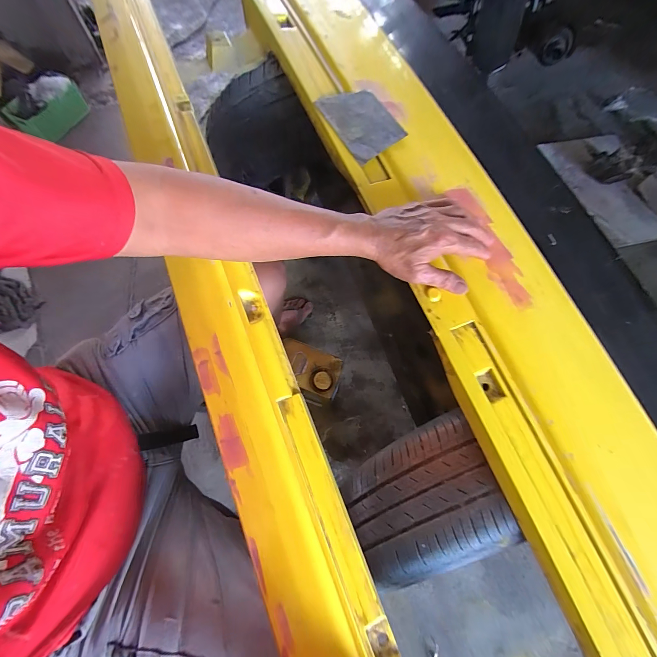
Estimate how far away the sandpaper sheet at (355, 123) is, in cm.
46.9
